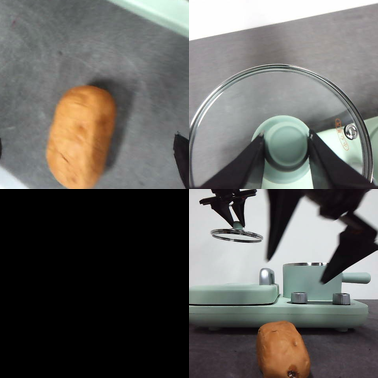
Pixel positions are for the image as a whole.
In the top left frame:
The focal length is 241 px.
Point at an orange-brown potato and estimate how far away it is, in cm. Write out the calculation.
Position in the image: (82, 136)
Edge pixels: (67, 188), (92, 85)
Size in the image = sqrt((92 - 67)^2 + (188 - 85)^2) = 106 px
Real size: about 8.8 cm
Distance = focal length * real size / size in the image = 241 * 8.8 / 106 = 20.0 cm
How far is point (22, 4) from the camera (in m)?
0.270
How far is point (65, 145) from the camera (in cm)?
19.5
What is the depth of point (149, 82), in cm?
22.5
